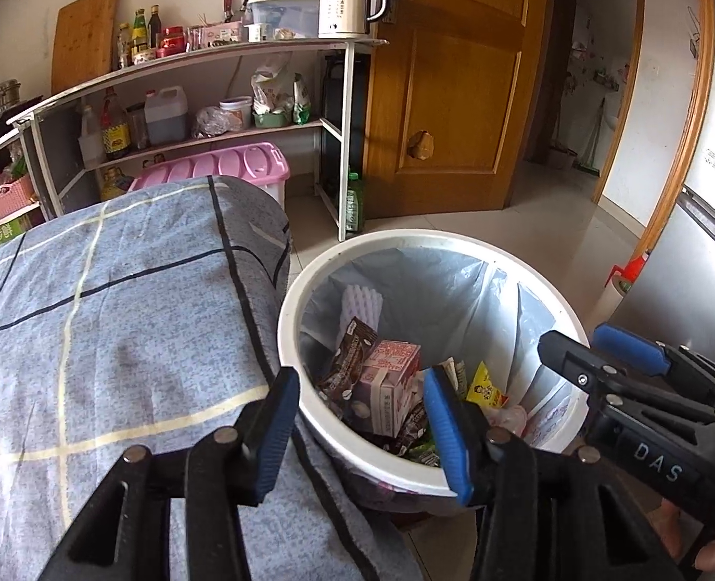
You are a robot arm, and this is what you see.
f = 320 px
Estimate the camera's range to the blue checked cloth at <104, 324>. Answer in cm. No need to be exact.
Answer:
Roughly 20 centimeters.
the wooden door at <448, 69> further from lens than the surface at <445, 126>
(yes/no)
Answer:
no
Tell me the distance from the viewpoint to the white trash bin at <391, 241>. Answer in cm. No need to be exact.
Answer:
Estimated at 30 centimeters.
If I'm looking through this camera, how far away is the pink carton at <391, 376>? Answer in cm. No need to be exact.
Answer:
I'd estimate 22 centimeters.
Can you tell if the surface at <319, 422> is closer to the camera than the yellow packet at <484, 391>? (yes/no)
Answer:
yes
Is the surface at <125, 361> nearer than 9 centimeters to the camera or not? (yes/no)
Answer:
no
